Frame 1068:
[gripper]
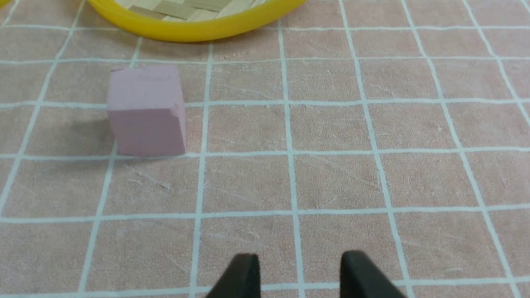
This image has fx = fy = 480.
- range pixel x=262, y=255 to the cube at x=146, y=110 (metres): 0.091
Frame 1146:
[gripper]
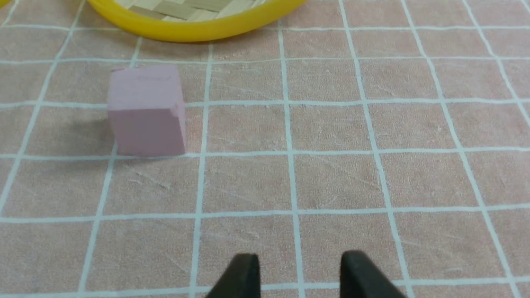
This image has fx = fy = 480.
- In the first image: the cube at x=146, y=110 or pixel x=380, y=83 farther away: pixel x=380, y=83
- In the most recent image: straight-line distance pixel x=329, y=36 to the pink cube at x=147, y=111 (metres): 0.155
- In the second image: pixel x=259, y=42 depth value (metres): 0.334
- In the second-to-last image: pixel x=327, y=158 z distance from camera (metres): 0.262
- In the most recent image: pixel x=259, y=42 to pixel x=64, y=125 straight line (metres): 0.137
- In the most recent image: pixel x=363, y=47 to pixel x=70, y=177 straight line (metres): 0.204
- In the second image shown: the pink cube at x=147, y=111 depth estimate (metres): 0.241
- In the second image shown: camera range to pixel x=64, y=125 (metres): 0.279
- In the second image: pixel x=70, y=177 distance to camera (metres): 0.254
